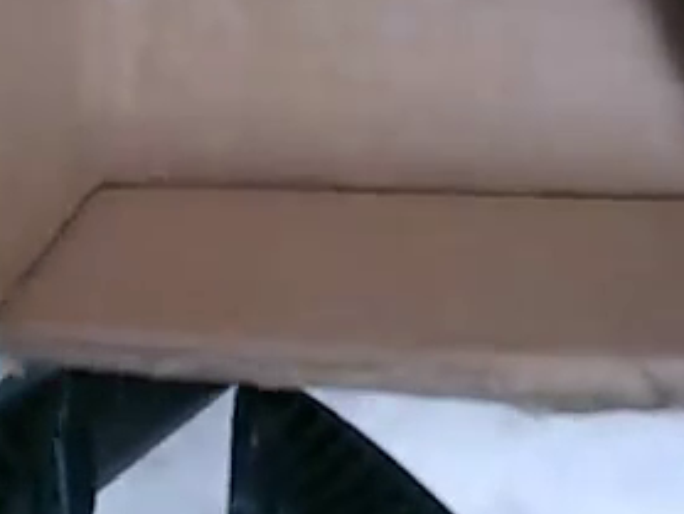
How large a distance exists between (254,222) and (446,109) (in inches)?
1.06

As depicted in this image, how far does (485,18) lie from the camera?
0.131 meters

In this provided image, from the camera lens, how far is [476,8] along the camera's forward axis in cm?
13.1

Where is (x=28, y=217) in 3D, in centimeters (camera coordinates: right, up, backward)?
(-3.3, 0.4, -11.3)

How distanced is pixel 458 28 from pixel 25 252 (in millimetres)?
56

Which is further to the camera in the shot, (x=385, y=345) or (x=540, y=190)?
(x=540, y=190)

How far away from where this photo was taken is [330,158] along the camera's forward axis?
135mm

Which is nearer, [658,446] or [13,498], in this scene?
[13,498]

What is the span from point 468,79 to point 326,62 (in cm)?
1.7

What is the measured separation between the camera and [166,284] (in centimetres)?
11.2

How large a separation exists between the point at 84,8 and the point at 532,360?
0.067 meters

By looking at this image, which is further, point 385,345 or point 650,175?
point 650,175

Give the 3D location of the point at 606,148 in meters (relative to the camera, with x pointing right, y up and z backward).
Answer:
(0.031, 0.013, -0.136)

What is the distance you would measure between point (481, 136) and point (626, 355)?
0.133 feet

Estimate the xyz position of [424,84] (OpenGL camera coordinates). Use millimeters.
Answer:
(10, 20, -133)

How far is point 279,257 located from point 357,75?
27mm

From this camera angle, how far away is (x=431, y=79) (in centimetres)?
13.3

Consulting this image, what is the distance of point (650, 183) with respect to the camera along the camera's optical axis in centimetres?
13.7

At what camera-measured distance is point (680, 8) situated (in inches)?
5.19

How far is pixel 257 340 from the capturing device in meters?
0.102

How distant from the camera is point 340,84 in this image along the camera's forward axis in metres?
0.133
